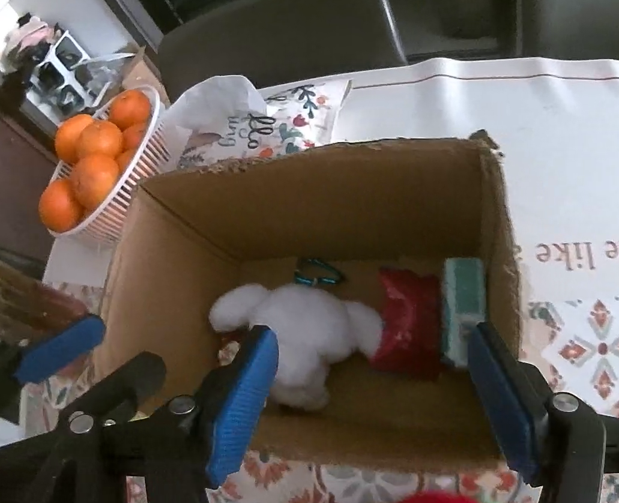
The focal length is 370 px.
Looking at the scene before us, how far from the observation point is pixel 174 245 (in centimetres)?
28.3

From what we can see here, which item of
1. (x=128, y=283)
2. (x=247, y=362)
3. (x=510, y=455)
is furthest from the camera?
(x=128, y=283)

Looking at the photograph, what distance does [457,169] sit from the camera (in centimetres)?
17.7

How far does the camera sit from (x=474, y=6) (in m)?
1.169

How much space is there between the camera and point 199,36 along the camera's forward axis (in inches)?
17.98

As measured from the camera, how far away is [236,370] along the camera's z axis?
3.79 inches

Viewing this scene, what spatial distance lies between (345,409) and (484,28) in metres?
1.622

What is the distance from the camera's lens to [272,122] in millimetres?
352

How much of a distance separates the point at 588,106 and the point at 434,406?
344 millimetres

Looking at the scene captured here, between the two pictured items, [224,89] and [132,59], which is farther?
[132,59]

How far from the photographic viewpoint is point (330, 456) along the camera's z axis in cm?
13.1

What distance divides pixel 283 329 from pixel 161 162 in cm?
33.3

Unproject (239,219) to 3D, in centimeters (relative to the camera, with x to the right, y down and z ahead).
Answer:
(-5.3, -2.3, 27.4)

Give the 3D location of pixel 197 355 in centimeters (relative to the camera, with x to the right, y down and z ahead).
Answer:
(-9.8, 8.8, 30.0)

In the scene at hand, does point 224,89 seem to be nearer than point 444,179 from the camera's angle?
No

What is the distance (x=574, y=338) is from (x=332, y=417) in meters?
0.201

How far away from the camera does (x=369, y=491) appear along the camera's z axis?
9.69 inches

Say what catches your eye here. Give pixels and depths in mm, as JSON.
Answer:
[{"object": "teal pack", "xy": [462, 301], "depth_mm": 216}, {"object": "larger red packet", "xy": [408, 325], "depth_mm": 237}, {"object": "small teal clip", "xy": [318, 274], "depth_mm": 321}]
